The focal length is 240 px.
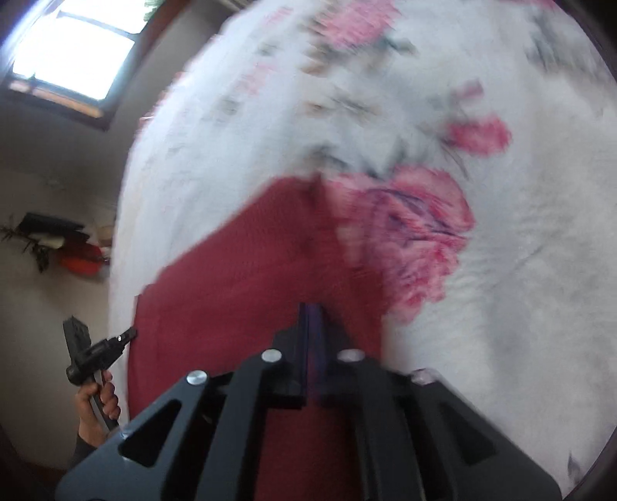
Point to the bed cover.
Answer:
[521,308]

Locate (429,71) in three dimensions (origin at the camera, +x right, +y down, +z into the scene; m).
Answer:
(0.077, -0.117, 0.105)

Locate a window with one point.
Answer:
(73, 58)

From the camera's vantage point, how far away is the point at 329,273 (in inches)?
5.01

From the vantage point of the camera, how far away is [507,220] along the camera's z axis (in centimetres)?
7.3

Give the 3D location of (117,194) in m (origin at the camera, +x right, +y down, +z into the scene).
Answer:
(-2.166, -0.670, 1.967)

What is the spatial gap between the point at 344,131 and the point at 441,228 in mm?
93

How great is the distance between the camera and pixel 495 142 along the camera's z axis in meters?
0.08

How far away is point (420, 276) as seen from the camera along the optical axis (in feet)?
0.32

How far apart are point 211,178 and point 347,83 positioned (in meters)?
0.21

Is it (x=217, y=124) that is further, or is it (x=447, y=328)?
(x=217, y=124)

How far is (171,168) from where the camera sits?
1.425ft

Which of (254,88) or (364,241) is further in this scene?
(254,88)

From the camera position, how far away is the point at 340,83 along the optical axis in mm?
156

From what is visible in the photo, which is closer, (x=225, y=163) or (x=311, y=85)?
(x=311, y=85)

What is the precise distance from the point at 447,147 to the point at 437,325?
0.279 ft

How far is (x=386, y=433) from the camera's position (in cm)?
4.3

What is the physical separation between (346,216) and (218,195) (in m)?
0.18

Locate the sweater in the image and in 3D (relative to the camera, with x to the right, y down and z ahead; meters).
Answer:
[239, 278], at (-0.053, 0.018, 0.176)

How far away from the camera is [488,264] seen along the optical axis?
0.254 ft
